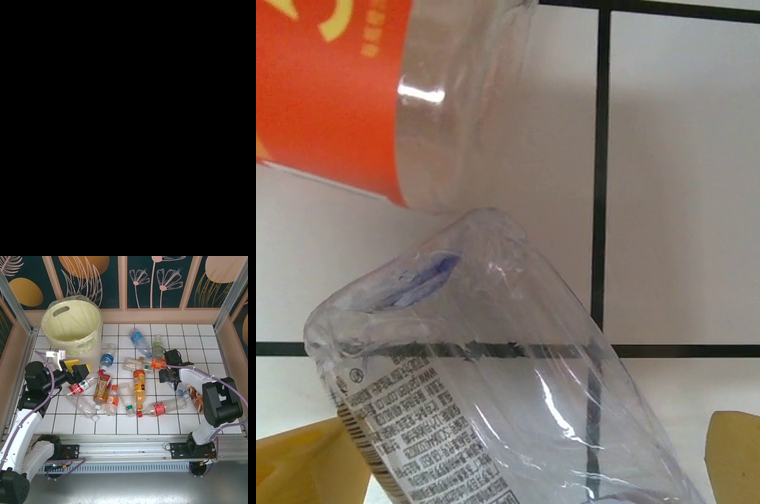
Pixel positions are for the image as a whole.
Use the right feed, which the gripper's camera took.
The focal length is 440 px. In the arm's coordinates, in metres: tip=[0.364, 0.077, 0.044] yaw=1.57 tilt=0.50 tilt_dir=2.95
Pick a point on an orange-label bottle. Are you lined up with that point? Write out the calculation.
Orange-label bottle: pixel (317, 91)
Where the gripper would land: (526, 403)
Error right in the picture ≈ -0.033 m
Error up in the picture ≈ 0.059 m
Picture right, in the arm's axes = (cos(yaw), sin(yaw)) = (cos(1.57), sin(1.57)) = (0.001, 1.000)
Picture up, in the arm's axes = (-sin(yaw), cos(yaw)) = (-1.000, 0.001)
Move = error right · picture right + error up · picture up = -0.033 · (0.001, 1.000) + 0.059 · (-1.000, 0.001) = (-0.059, -0.033) m
Goal = tip + move = (0.364, 0.077) + (-0.059, -0.033) = (0.305, 0.044) m
Length of the move = √((-0.059)² + (-0.033)²) = 0.068 m
Lined up (within 0.02 m)? 0.068 ≥ 0.02, so no
